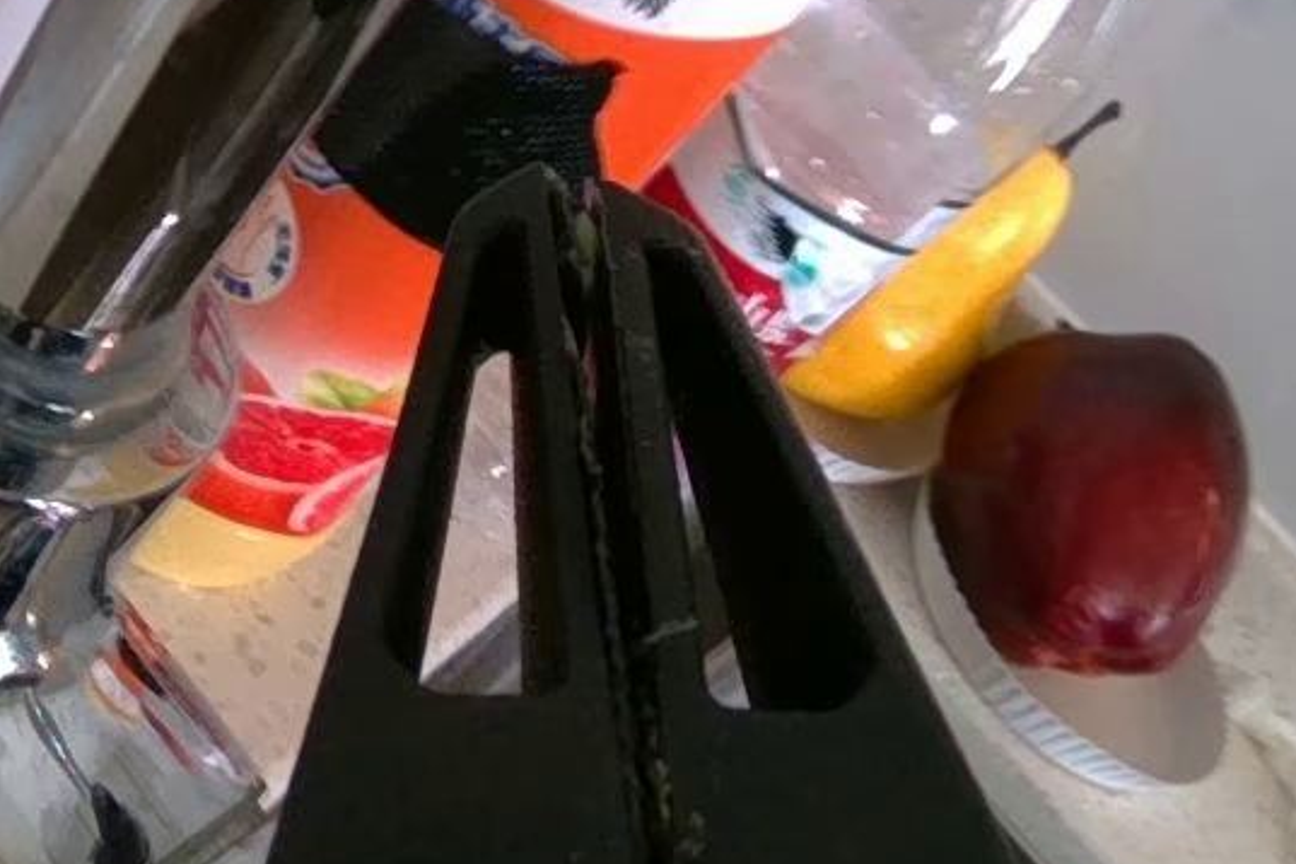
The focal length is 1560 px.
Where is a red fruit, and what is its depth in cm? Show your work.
Location: (1092, 469)
Edge pixels: (1080, 672), (1097, 337)
Apparent span = √((1097 − 1080)² + (672 − 337)²) = 335 px
Actual span ≈ 8.2 cm
Depth = focal length × actual span / apparent span = 1560 × 8.2 / 335 = 38.2 cm
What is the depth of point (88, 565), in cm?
15.0
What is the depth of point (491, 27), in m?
0.194
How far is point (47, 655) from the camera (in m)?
0.155
